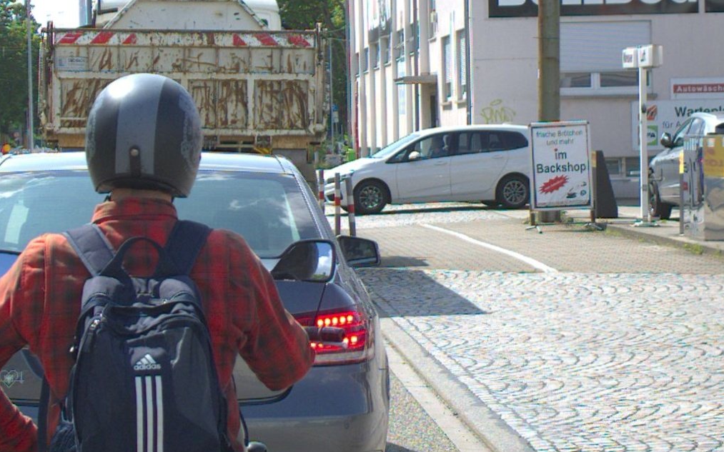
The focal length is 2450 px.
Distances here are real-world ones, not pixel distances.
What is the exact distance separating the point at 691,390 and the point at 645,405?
629 millimetres

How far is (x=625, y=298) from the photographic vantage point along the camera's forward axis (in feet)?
70.1

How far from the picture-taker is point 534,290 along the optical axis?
2292cm

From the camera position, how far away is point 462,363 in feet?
53.7

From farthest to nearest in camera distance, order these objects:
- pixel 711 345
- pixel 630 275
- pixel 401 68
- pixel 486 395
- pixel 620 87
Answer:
1. pixel 401 68
2. pixel 620 87
3. pixel 630 275
4. pixel 711 345
5. pixel 486 395

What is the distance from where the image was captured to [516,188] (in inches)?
1838

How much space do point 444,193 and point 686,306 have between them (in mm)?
26190

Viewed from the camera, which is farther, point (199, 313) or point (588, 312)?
point (588, 312)

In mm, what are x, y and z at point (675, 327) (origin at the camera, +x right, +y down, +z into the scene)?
(2301, 738, 18158)

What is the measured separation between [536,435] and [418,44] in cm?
5408

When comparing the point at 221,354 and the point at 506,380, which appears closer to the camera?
the point at 221,354

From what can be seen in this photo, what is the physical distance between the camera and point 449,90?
59.7 meters

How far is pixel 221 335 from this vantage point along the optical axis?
15.9 feet

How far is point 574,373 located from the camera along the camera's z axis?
606 inches

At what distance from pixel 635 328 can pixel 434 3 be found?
45.4m

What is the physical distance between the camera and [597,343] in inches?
683

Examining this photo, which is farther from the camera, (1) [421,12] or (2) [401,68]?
(2) [401,68]

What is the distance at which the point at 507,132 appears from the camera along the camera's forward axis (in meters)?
47.5

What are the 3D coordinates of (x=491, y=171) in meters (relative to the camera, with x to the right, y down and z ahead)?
(2.45, -1.03, 46.54)

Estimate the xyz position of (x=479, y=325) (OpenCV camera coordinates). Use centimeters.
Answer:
(91, 78, 1920)

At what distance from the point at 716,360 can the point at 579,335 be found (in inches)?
88.2

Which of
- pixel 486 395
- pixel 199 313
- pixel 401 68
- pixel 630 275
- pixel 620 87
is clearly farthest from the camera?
pixel 401 68

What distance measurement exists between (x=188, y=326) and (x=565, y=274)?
1991 centimetres
